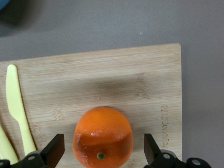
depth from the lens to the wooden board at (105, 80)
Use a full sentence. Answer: The distance between the lens and the wooden board at (105, 80) is 186 millimetres.
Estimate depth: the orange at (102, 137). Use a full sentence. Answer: From the lens, the orange at (102, 137) is about 147 millimetres away.
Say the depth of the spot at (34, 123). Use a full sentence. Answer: The camera sees the spot at (34, 123) at a depth of 195 millimetres.
